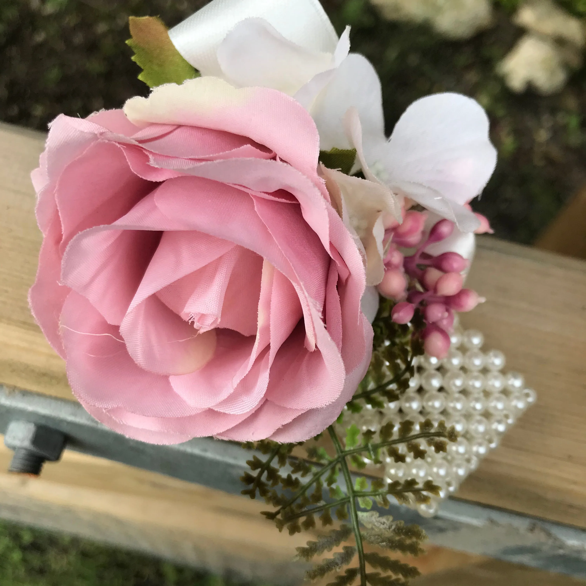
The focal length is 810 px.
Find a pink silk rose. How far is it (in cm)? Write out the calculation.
Position in the image: (200, 268)
Endpoints: (126, 103), (279, 441)
Apparent span = √((279 - 126)² + (441 - 103)²) = 371 px
True span ≈ 7.4 cm
Depth = focal length · true span / apparent span = 810 · 7.4 / 371 = 16.2 cm
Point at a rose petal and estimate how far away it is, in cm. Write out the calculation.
Position in the image: (164, 340)
Endpoints: (122, 320), (208, 361)
Apparent span = √((208 - 122)² + (361 - 320)²) = 95 px
True span ≈ 2.0 cm
Depth = focal length · true span / apparent span = 810 · 2.0 / 95 = 17.1 cm
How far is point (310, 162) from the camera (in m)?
0.154
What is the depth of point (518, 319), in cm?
25.3
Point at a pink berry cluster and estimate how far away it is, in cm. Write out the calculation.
Position in the image: (426, 279)
Endpoints: (411, 210), (443, 357)
Apparent span = √((443 - 411)² + (357 - 210)²) = 150 px
True span ≈ 3.7 cm
Depth = focal length · true span / apparent span = 810 · 3.7 / 150 = 20.0 cm
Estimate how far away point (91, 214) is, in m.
0.165
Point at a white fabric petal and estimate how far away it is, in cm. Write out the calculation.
Position in the image: (440, 148)
Endpoints: (368, 153), (491, 146)
Apparent span = √((491 - 368)² + (153 - 146)²) = 123 px
True span ≈ 2.9 cm
Depth = focal length · true span / apparent span = 810 · 2.9 / 123 = 19.1 cm
